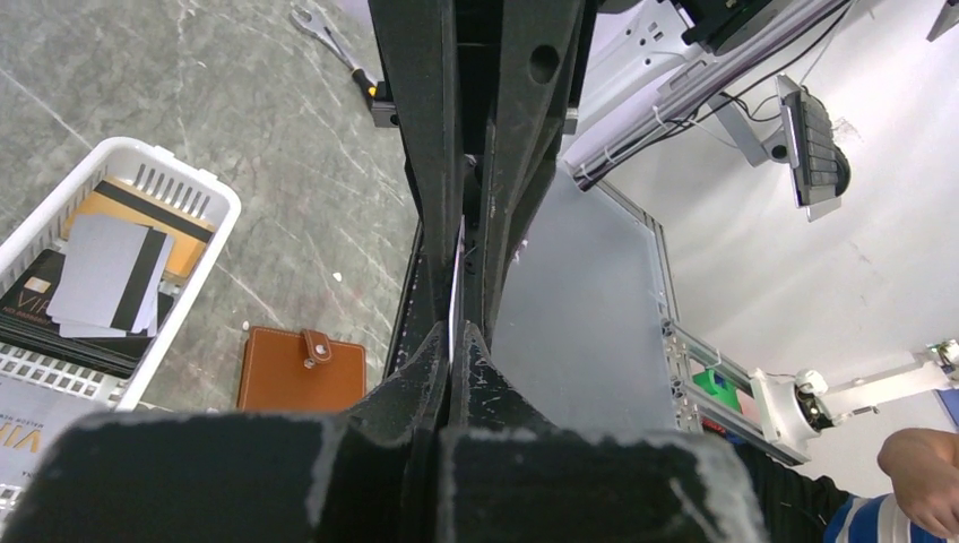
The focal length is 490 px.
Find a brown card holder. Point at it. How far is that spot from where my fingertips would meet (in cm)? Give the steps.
Where the fingertips would meet: pixel (458, 332), depth ≈ 14.9 cm
Brown card holder: pixel (304, 370), depth ≈ 41.4 cm
Ahead = object depth - fingertip depth = 41.4 - 14.9 = 26.5 cm
Right of the fingertips ≈ -14.1 cm
Down from the fingertips ≈ 6.4 cm
Total distance = sqrt(ahead^2 + right^2 + down^2) = sqrt(26.5^2 + (-14.1)^2 + 6.4^2) = 30.7 cm
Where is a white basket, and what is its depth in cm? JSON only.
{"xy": [138, 163], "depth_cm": 38.5}
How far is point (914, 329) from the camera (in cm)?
174.2
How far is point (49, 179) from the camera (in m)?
0.367
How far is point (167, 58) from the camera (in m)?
0.482
